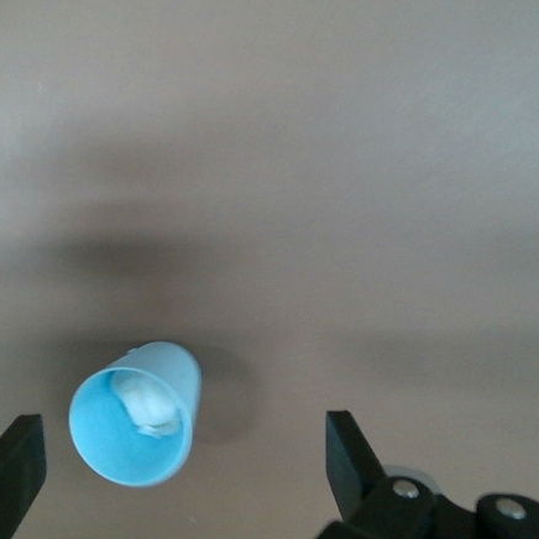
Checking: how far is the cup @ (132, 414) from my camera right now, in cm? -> Estimated at 31.1 centimeters.
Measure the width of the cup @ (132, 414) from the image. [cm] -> About 7.3 centimeters across.
